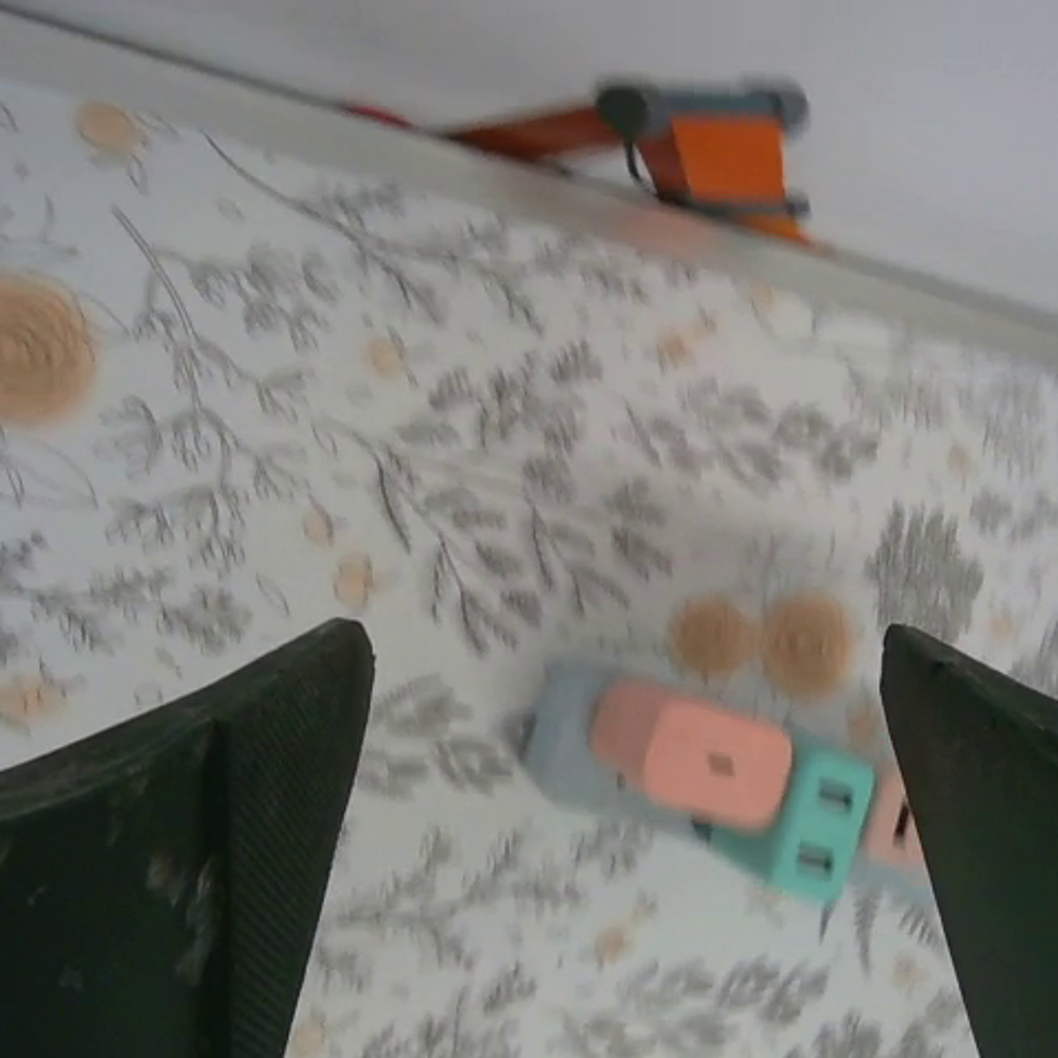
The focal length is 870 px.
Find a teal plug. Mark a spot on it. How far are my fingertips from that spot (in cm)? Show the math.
Where the fingertips would meet: pixel (622, 639), depth ≈ 14.9 cm
Teal plug: pixel (803, 854), depth ≈ 23.4 cm
Ahead = object depth - fingertip depth = 23.4 - 14.9 = 8.5 cm
Right of the fingertips ≈ 5.0 cm
Down from the fingertips ≈ 6.9 cm
Straight-line distance = √(ahead² + right² + down²) = √(8.5² + 5.0² + 6.9²) = 12.0 cm
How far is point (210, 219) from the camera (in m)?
0.24
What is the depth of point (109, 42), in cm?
23.6
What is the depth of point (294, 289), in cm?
25.1
